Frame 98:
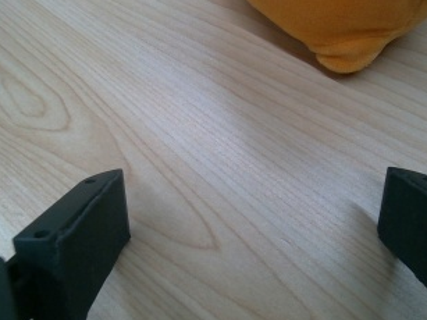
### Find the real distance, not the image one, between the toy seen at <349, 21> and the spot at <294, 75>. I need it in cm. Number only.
3.2

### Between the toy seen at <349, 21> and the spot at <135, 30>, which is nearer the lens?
toy seen at <349, 21>

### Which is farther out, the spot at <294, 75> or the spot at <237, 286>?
spot at <294, 75>

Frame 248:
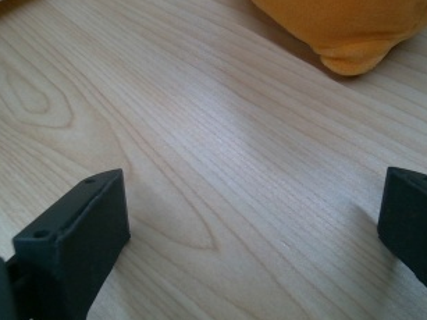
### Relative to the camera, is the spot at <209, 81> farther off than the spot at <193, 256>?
yep

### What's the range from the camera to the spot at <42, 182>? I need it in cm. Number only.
11.2

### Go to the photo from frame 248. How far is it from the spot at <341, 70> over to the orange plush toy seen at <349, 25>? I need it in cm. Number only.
2.0

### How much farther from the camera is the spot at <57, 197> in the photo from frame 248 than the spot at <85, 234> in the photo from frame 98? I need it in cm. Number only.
4.5

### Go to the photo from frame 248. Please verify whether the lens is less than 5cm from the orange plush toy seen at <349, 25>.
nope

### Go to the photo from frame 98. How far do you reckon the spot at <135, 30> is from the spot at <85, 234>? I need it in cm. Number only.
12.0

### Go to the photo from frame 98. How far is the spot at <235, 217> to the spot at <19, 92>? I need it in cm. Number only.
10.9

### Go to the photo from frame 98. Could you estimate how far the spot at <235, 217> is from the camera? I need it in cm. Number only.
10.3

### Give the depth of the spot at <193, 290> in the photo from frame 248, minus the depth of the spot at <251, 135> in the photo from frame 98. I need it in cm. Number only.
-2.6

